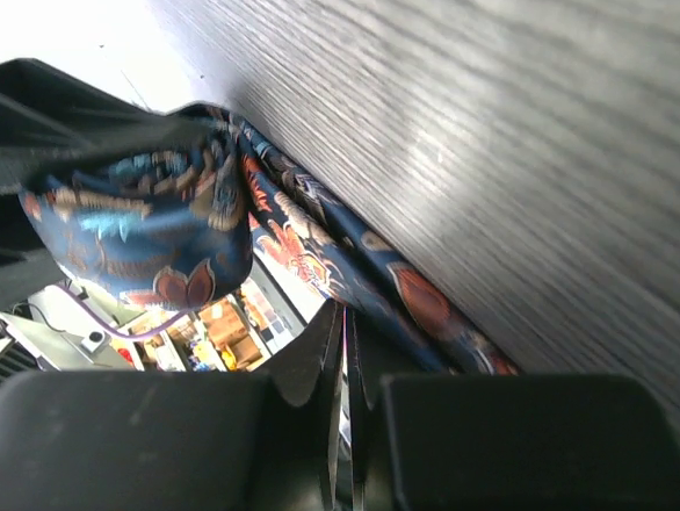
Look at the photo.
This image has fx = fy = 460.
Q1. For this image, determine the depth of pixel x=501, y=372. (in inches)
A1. 3.1 inches.

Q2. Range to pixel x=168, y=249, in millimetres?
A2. About 133 millimetres from the camera.

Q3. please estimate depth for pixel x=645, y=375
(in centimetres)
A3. About 5.2 centimetres from the camera.

